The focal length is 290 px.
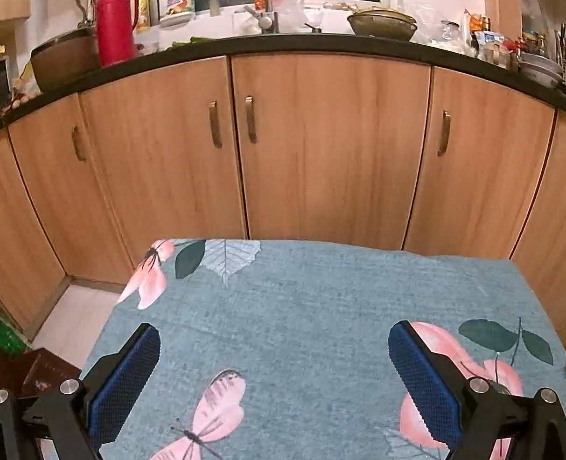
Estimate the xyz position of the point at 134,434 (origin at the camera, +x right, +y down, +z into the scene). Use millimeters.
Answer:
(-144, 196, 197)

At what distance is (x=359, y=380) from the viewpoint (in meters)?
0.25

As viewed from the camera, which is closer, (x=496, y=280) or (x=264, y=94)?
(x=496, y=280)

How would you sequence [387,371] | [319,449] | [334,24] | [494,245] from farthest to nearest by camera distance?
[334,24]
[494,245]
[387,371]
[319,449]

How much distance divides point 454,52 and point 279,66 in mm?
376

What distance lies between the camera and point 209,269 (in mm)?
399

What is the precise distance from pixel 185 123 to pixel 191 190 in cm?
17.1

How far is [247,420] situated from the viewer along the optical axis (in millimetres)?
221

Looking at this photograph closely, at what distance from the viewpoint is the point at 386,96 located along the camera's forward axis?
0.53 metres

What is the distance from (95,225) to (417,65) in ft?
3.24

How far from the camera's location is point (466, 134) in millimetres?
536

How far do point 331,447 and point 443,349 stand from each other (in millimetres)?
169

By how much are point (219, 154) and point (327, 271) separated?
0.39 meters

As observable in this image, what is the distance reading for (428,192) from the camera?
63.5 cm

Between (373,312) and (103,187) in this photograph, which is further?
(103,187)

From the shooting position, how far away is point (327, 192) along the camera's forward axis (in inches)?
26.51

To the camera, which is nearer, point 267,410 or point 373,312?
point 267,410

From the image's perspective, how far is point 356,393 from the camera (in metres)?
0.24

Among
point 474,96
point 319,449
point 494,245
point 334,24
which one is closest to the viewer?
point 319,449

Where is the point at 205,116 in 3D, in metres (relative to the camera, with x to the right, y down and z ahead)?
(-0.166, -0.248, 0.575)

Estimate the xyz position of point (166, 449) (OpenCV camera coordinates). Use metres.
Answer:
(-0.107, 0.200, 0.190)

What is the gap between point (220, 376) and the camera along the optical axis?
0.857ft

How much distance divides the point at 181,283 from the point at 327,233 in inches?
17.56
